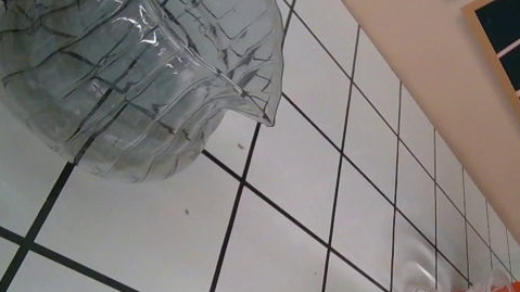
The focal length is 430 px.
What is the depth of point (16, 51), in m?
0.17
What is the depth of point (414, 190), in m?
0.51
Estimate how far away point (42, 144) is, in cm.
19.7
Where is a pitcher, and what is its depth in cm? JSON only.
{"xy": [129, 46], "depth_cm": 15.6}
